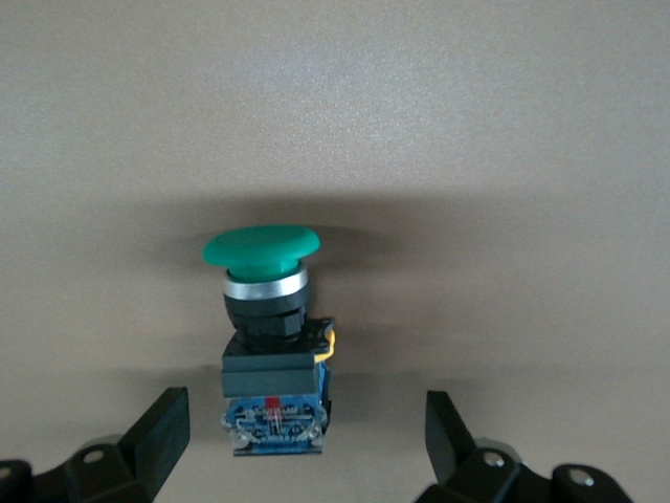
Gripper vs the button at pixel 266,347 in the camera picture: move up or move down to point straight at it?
up
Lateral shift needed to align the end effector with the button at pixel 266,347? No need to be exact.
14 millimetres to the left
